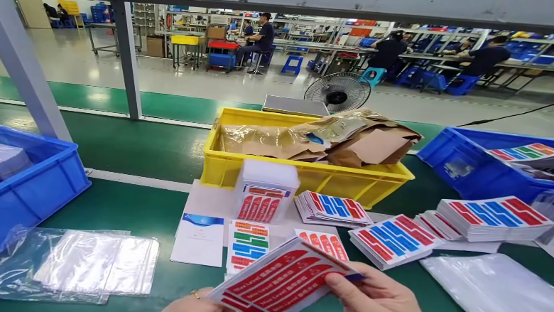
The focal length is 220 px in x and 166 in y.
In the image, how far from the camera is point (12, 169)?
1.242 ft

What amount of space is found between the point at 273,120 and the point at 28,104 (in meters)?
0.674

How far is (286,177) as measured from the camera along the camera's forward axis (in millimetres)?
509

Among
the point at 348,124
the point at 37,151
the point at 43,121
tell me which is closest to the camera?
the point at 43,121

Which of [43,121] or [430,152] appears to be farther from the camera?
[430,152]

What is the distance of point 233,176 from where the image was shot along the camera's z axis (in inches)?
22.95

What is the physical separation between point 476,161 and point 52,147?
120.8 cm

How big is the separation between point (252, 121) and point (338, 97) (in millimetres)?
838

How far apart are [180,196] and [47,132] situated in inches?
15.09

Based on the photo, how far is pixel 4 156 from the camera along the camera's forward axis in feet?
1.148

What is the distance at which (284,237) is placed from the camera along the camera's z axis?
533mm

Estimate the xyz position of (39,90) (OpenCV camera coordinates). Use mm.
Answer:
(-436, -167, 304)

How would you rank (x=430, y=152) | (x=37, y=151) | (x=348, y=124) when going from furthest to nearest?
1. (x=430, y=152)
2. (x=348, y=124)
3. (x=37, y=151)

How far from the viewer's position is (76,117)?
0.863 metres

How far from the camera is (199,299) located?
0.822ft

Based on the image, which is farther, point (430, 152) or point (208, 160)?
point (430, 152)

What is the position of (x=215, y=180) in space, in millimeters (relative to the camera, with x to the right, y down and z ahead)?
(-162, 89, 591)

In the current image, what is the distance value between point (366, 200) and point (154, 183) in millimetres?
571

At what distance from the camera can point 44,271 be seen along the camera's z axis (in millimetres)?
280

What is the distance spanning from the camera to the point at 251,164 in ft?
1.676

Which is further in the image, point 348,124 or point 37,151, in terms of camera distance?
point 348,124

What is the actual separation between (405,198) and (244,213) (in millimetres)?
898

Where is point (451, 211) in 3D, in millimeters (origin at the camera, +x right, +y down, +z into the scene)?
(372, 168, 683)
